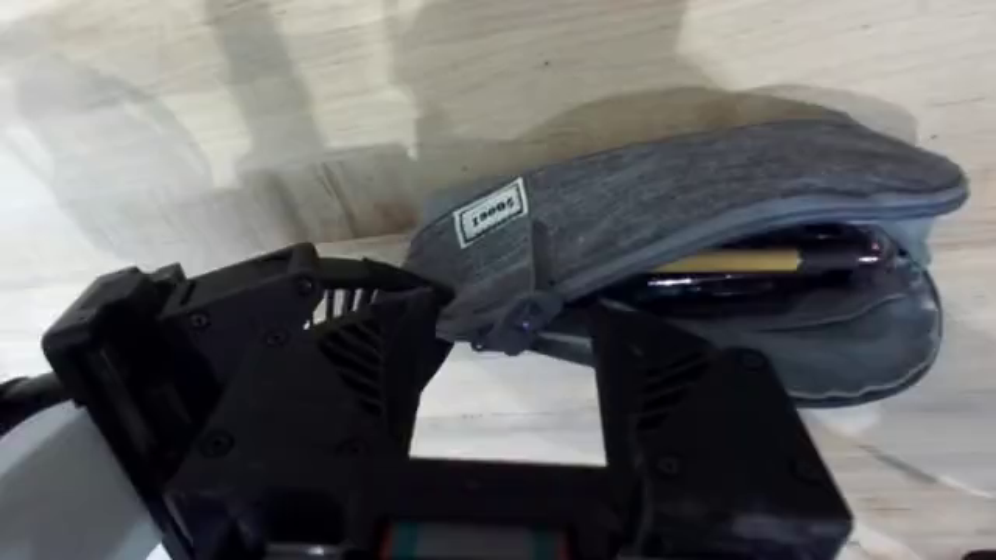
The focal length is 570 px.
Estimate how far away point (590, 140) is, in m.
0.270
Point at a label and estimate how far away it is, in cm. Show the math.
Pixel: (492, 210)
Opposite edges: (456, 230), (525, 195)
Size in pixels = sqrt((525 - 456)^2 + (230 - 195)^2) = 77 px
Real size: about 3.6 cm
Depth = focal length * real size / size in pixels = 570 * 3.6 / 77 = 26.6 cm
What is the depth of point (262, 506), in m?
0.107
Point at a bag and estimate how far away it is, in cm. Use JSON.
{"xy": [534, 238], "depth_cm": 22.6}
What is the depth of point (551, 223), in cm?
22.6
